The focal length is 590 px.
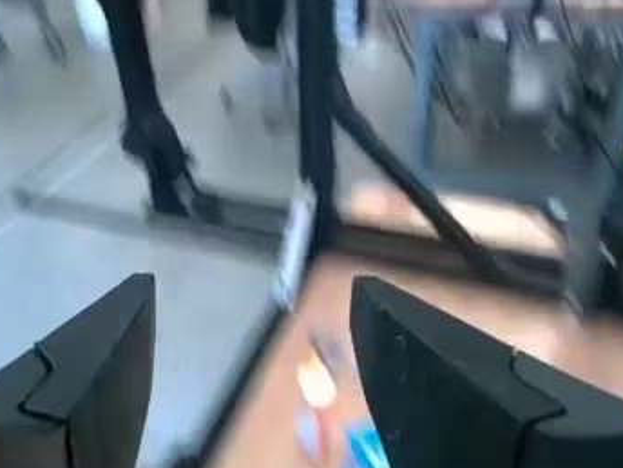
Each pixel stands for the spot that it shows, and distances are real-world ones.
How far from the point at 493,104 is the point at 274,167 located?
3.153 ft

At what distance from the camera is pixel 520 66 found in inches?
114.54

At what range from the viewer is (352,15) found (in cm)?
198.1

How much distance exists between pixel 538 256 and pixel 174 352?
124.5cm

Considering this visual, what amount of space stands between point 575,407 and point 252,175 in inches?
98.89

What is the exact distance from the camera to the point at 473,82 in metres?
2.836

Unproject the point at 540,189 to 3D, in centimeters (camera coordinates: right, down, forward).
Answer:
(73.4, -15.1, 208.3)

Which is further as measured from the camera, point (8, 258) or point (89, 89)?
point (89, 89)

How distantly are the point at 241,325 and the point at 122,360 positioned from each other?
1822 millimetres

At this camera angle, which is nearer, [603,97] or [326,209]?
[326,209]

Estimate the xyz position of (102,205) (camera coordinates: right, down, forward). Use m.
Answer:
(-0.899, -0.119, 2.417)

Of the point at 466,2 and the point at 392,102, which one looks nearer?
the point at 466,2

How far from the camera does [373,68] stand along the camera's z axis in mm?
3477

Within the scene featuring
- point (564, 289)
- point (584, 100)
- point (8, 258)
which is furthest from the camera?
point (584, 100)

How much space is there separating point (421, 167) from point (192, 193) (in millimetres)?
1369

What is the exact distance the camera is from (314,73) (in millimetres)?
680

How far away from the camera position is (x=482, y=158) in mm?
2249

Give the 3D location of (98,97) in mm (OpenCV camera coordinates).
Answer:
(-1279, -825, 3348)

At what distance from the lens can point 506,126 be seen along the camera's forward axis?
7.982 feet

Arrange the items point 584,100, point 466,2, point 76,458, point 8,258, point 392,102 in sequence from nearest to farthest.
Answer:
point 76,458, point 466,2, point 8,258, point 584,100, point 392,102

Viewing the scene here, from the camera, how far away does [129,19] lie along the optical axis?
2.411 ft

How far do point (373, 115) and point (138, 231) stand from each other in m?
1.361

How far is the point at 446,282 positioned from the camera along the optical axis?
79.2 cm
